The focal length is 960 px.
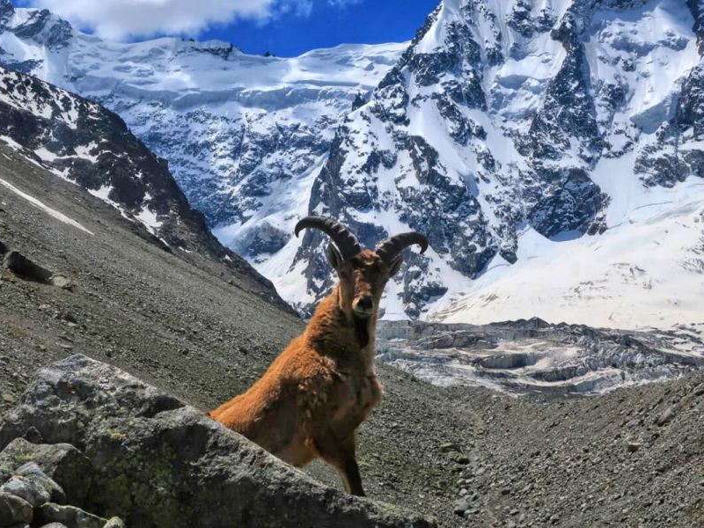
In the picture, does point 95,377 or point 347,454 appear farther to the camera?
point 347,454

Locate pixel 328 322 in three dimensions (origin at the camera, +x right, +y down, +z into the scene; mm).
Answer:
(-316, 794, 13087)

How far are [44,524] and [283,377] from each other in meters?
4.37

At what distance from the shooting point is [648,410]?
26549 mm

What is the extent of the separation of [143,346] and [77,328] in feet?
10.7

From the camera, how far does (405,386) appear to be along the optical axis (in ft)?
177

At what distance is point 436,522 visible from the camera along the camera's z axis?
940 centimetres

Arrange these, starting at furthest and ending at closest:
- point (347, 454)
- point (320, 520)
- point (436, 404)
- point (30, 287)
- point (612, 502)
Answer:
1. point (436, 404)
2. point (30, 287)
3. point (612, 502)
4. point (347, 454)
5. point (320, 520)

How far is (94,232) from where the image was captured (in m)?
67.6

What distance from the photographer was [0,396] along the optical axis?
741 inches

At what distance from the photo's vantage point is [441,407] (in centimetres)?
4745

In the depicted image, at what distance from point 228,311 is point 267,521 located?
4989 cm

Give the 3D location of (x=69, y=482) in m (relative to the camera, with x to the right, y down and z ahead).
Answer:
(-2.68, 2.08, 9.18)

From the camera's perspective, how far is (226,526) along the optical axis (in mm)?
9239

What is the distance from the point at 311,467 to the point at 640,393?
10.7m

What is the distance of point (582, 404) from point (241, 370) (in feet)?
47.8

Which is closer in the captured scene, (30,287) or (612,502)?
(612,502)

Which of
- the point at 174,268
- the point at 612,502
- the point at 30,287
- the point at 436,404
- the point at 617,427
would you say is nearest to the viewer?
the point at 612,502

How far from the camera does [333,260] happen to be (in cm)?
1423

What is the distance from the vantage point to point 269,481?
364 inches

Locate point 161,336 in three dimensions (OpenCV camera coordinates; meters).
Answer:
(-8.05, 3.07, 40.81)

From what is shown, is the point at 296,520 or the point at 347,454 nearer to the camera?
the point at 296,520

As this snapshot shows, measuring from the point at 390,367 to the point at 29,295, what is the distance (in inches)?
1312
